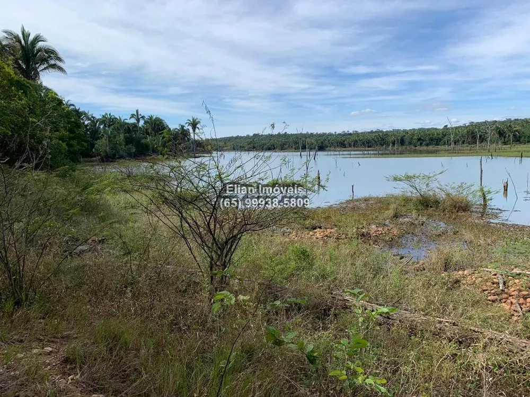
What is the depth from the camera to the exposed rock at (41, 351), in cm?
200.8
